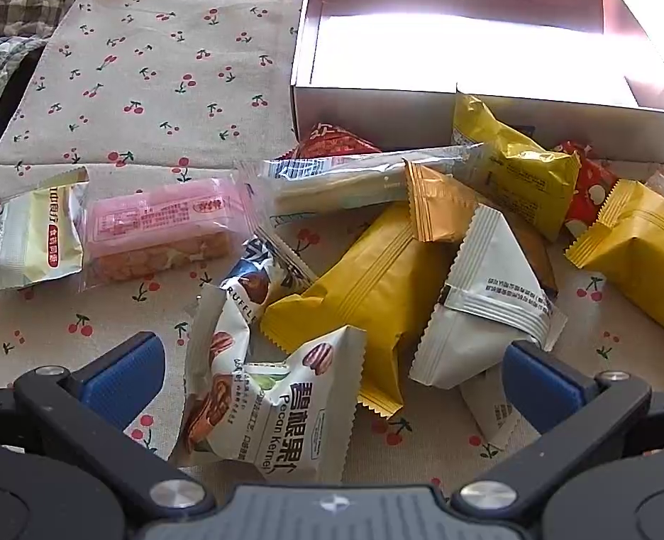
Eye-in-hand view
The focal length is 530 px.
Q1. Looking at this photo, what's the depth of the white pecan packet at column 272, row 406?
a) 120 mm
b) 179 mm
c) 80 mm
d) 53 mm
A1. b)

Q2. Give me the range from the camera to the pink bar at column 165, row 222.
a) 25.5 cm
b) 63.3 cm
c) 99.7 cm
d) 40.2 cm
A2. a)

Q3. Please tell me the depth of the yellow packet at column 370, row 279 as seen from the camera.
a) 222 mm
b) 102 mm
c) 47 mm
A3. a)

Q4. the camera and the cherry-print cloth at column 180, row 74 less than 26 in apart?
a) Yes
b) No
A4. a)

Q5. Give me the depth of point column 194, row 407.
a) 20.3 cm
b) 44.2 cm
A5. a)

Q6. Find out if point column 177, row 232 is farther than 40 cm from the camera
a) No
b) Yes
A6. a)

